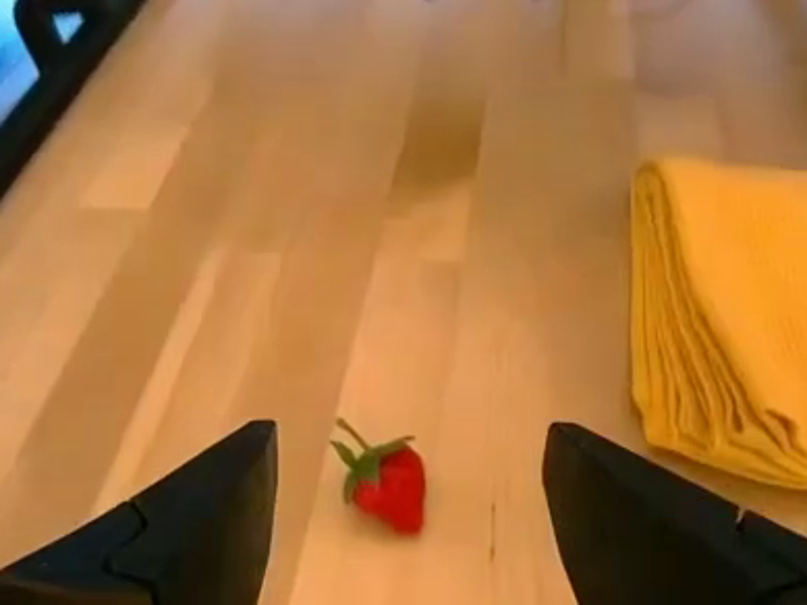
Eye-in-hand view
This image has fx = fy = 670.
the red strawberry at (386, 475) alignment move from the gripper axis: right 0.1 in, then down 3.5 in
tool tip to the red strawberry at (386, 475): 6.5 in
